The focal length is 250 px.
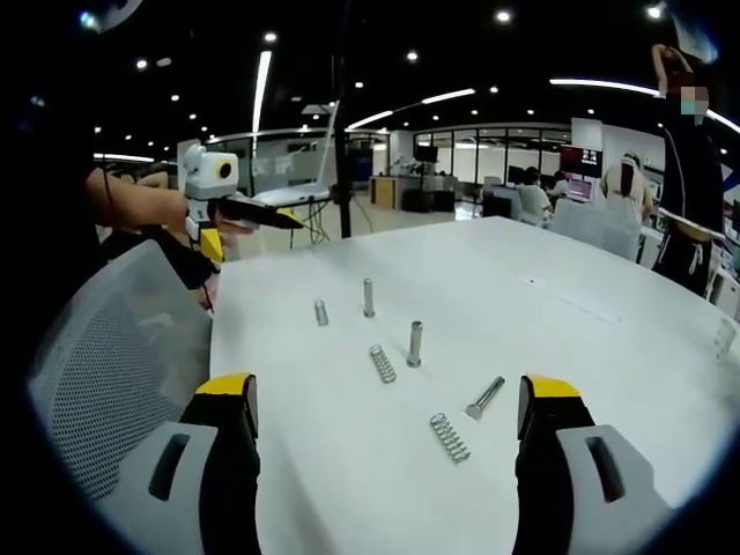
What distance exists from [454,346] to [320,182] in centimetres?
47.9

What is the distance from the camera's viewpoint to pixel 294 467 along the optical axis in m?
0.146

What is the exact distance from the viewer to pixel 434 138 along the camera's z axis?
5.437 meters

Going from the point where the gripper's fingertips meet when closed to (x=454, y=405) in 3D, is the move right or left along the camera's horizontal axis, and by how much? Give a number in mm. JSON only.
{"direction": "right", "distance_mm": 71}

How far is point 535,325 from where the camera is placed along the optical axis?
0.322 meters

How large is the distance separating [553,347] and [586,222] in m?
0.898

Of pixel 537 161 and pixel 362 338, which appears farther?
pixel 537 161

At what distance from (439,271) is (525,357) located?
287 millimetres

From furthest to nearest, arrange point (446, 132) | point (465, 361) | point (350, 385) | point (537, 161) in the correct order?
1. point (446, 132)
2. point (537, 161)
3. point (465, 361)
4. point (350, 385)

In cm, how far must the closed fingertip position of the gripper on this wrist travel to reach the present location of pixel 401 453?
10.2

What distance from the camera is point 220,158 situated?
0.249 meters

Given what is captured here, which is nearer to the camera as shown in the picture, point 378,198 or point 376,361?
point 376,361

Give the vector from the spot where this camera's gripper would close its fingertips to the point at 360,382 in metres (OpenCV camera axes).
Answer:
(-0.025, 0.057, 0.121)

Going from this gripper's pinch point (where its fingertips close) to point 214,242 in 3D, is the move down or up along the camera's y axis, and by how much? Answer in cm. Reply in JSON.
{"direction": "up", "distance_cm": 9.6}

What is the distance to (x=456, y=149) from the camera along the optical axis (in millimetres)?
5404

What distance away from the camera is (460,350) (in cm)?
28.8

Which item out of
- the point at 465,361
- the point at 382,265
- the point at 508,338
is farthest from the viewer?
the point at 382,265

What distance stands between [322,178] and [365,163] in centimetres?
545.9

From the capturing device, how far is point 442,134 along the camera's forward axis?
534.2 centimetres

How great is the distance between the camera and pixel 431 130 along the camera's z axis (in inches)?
209.90

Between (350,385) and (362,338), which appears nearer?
(350,385)

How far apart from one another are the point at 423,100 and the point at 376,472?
5729mm

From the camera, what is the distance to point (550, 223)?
92.8 cm

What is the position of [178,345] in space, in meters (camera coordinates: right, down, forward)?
(-0.260, 0.094, 0.225)

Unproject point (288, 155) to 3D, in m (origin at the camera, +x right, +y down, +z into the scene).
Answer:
(-2.077, -2.659, 4.843)

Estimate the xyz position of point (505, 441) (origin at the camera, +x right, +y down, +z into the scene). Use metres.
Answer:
(0.116, 0.155, 0.163)

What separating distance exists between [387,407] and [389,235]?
2.026ft
